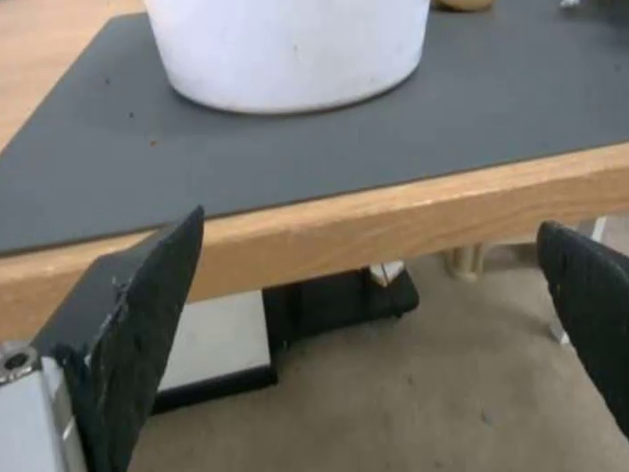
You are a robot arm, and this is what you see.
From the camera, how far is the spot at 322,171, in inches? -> 8.9 in
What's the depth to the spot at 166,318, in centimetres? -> 11.1 cm
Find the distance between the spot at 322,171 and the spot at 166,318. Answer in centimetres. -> 12.9 cm
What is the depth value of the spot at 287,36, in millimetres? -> 243 mm
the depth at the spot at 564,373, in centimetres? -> 109.4 cm
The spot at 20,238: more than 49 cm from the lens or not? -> no
